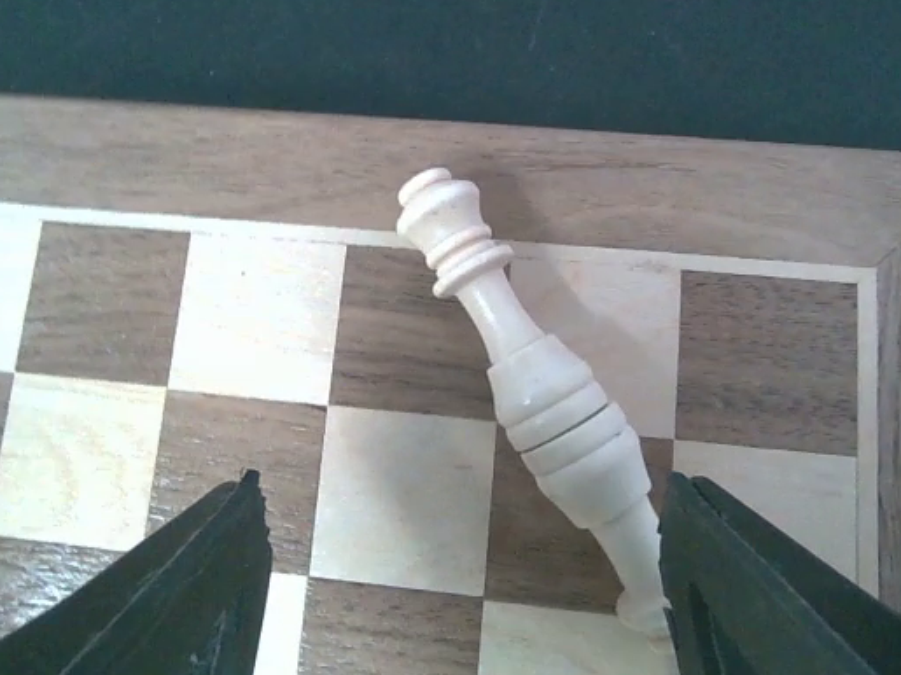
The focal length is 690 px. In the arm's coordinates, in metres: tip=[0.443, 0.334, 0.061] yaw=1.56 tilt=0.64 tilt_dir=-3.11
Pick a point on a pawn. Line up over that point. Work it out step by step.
Pawn: pixel (574, 439)
Spot straight below the gripper: (468, 493)
Gap right in the image ≈ 0.017 m
Gap up in the image ≈ 0.009 m
Image right, in the arm's axes = (cos(yaw), sin(yaw)) = (cos(1.56), sin(1.56)) = (0.011, 1.000)
Image up, in the arm's axes = (-sin(yaw), cos(yaw)) = (-1.000, 0.011)
Move = gap right * image right + gap up * image up = 0.017 * (0.011, 1.000) + 0.009 * (-1.000, 0.011) = (-0.009, 0.017) m
Goal = tip + move = (0.443, 0.334) + (-0.009, 0.017) = (0.434, 0.351) m
Length of the move = sqrt((-0.009)^2 + 0.017^2) = 0.019 m
Lined up already (within 0.02 m)? 0.019 < 0.02, so yes
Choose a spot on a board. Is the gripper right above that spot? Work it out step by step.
Board: pixel (104, 354)
Spot straight below the gripper: (468, 493)
Gap right in the image ≈ -0.068 m
Gap up in the image ≈ 0.025 m
Image right, in the arm's axes = (cos(yaw), sin(yaw)) = (cos(1.56), sin(1.56)) = (0.011, 1.000)
Image up, in the arm's axes = (-sin(yaw), cos(yaw)) = (-1.000, 0.011)
Move = gap right * image right + gap up * image up = -0.068 * (0.011, 1.000) + 0.025 * (-1.000, 0.011) = (-0.026, -0.068) m
Goal = tip + move = (0.443, 0.334) + (-0.026, -0.068) = (0.417, 0.266) m
Length of the move = sqrt((-0.026)^2 + (-0.068)^2) = 0.073 m
Lined up (within 0.02 m)? 0.073 >= 0.02, so no
